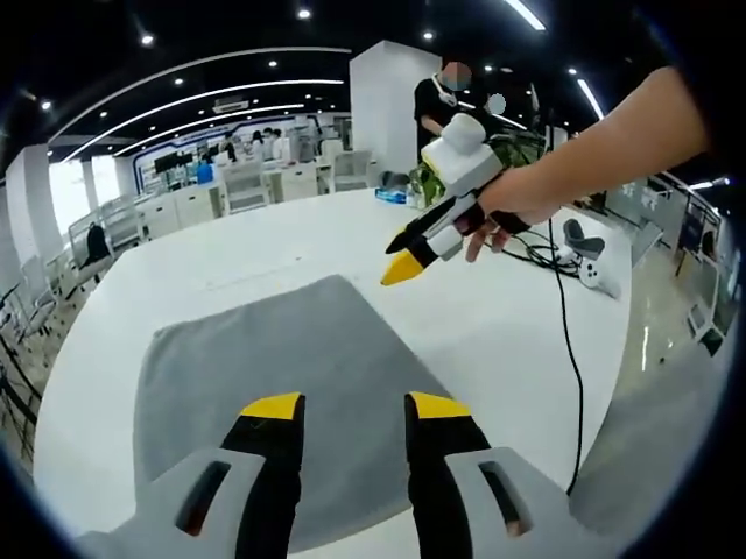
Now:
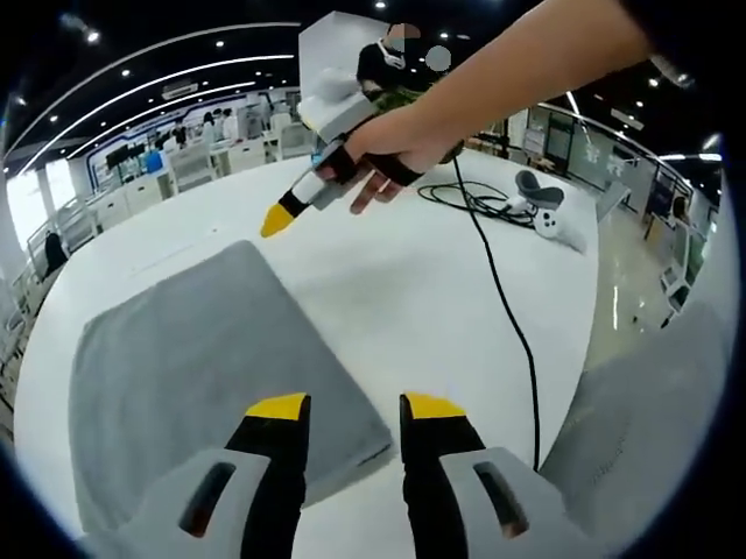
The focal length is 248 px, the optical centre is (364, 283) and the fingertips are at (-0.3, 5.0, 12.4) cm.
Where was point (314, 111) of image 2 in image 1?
[446, 161]
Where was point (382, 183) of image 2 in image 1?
[489, 235]
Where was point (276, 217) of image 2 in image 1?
[403, 265]
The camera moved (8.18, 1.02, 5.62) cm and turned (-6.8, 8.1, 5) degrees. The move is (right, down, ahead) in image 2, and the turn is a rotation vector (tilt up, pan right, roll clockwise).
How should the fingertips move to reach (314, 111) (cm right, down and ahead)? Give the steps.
Match in image 1: (446, 161)
Lens distortion: too large to triangulate
Estimated depth ≈ 20.1 cm
Right of the camera ≈ -5.0 cm
Down from the camera ≈ -17.3 cm
From the fingertips = (right, down, depth) - fingertips = (-5.0, -17.3, 20.1) - (-0.3, 5.0, 12.4) = (-4.7, -22.3, 7.7) cm
Between the fingers? no
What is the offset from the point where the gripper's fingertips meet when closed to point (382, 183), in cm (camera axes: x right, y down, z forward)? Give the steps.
Match in image 1: (489, 235)
Lens distortion: too large to triangulate
Estimated depth ≈ 27.1 cm
Right of the camera ≈ 2.1 cm
Down from the camera ≈ -11.6 cm
From the fingertips = (right, down, depth) - fingertips = (2.1, -11.6, 27.1) - (-0.3, 5.0, 12.4) = (2.4, -16.6, 14.7) cm
Between the fingers? no
